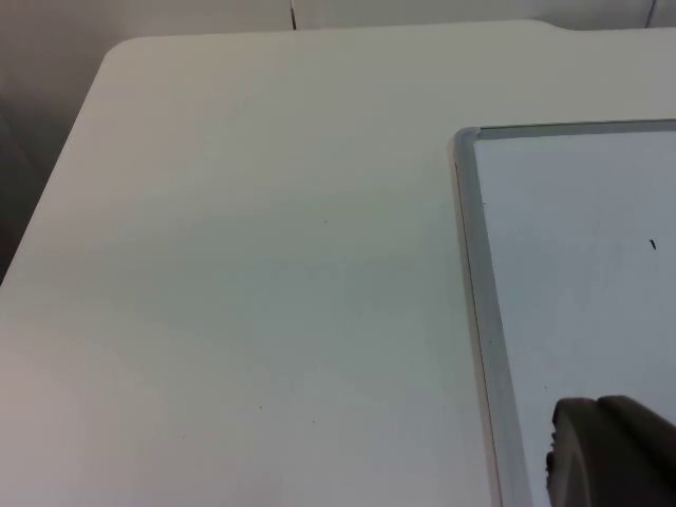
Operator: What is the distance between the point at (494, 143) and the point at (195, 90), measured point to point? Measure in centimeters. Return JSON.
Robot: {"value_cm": 31}
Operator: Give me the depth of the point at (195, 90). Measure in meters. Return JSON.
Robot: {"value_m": 0.67}
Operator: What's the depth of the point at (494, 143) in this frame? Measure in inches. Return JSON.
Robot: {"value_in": 23}
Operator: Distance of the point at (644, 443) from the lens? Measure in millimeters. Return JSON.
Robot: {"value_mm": 99}
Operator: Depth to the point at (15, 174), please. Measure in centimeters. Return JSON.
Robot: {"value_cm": 87}
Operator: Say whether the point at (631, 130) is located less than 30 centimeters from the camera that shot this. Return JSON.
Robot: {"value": false}
